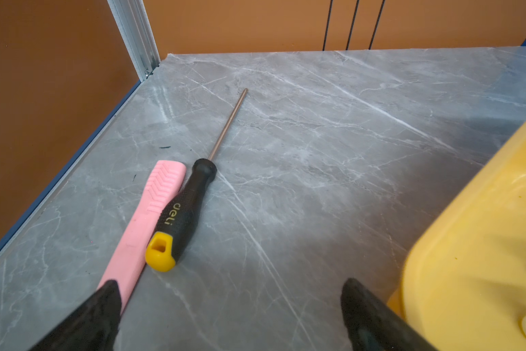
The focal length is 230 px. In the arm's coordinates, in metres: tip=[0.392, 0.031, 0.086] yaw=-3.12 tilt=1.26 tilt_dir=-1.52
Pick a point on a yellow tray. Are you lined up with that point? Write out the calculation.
Yellow tray: at (479, 226)
Spot straight below the gripper: (240, 334)
Error right in the image ≈ 0.175 m
Error up in the image ≈ 0.054 m
Image right, in the arm's axes = (cos(yaw), sin(yaw)) = (cos(-3.12), sin(-3.12)) = (-1.000, -0.022)
Image up, in the arm's axes = (-sin(yaw), cos(yaw)) = (0.022, -1.000)
Move = error right × image right + error up × image up = 0.175 × (-1.000, -0.022) + 0.054 × (0.022, -1.000) = (-0.174, -0.058) m
Goal = tip + move = (0.392, 0.031) + (-0.174, -0.058) = (0.218, -0.027) m
Distance to move = √((-0.174)² + (-0.058)²) = 0.183 m
Lined up (within 0.02 m)? 0.183 ≥ 0.02, so no
